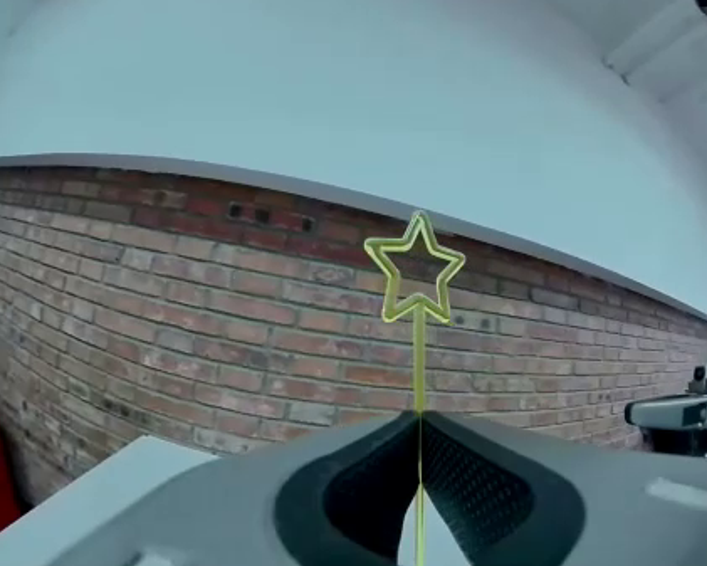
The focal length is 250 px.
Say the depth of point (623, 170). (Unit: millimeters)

617 millimeters

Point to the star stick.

(417, 272)

